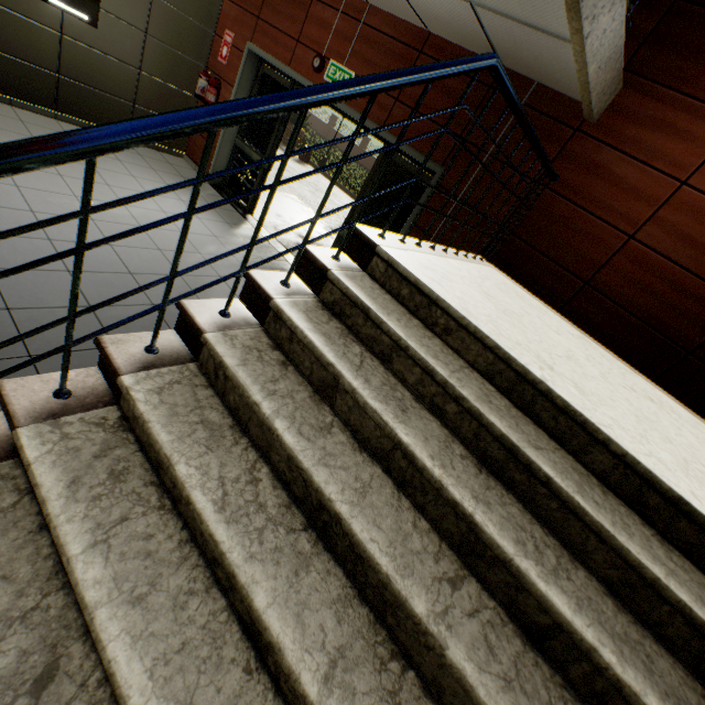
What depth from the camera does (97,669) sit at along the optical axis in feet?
3.27

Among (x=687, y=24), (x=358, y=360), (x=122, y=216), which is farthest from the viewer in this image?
(x=122, y=216)

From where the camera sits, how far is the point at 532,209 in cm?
356

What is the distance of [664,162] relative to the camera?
2949mm

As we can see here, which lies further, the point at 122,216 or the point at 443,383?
the point at 122,216

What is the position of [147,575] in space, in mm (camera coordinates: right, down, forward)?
(-623, 676, 1068)

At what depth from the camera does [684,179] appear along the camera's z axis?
2895 mm

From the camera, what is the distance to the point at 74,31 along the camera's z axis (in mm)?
4871

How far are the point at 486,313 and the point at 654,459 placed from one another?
38.7 inches

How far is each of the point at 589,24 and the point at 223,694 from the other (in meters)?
3.50

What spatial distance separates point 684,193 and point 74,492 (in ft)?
14.5

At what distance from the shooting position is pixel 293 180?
1376 millimetres

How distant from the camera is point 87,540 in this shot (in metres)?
1.06

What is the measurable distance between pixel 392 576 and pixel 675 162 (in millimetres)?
3866

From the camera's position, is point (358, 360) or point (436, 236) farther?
point (436, 236)

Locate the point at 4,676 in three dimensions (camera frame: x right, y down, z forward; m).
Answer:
(-0.90, 0.84, 0.91)

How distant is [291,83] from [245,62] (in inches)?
35.6

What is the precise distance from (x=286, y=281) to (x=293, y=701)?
61.5 inches

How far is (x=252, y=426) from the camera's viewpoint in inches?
55.5

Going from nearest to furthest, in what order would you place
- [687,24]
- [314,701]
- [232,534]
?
1. [314,701]
2. [232,534]
3. [687,24]

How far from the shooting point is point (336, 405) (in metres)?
1.52

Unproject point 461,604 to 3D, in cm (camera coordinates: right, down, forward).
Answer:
(35, 80, 112)

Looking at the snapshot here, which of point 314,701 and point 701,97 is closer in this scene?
point 314,701
